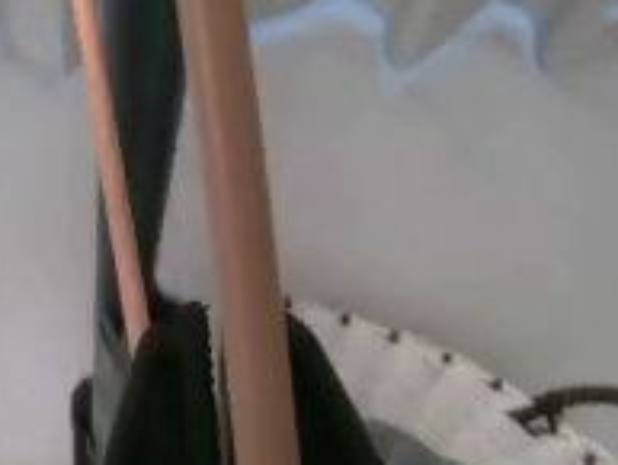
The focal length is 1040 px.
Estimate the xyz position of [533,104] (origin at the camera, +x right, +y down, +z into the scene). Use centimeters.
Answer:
(26.7, -15.4, 136.8)

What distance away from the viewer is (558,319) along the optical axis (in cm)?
124.9

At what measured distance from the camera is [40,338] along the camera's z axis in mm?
1099

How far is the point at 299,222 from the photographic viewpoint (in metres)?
1.224

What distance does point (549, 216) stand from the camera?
130.5 centimetres

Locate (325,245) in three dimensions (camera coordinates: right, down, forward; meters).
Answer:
(0.013, 0.016, 1.222)

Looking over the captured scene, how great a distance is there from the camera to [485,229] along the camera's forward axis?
1.277 m

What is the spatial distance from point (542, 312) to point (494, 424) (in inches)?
20.94

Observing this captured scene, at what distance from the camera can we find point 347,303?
1.197 metres

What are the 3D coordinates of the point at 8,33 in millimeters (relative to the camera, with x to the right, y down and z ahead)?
(-358, -236, 1212)

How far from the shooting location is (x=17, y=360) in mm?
1083

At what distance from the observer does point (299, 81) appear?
4.287 ft

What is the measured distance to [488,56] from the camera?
4.542 feet
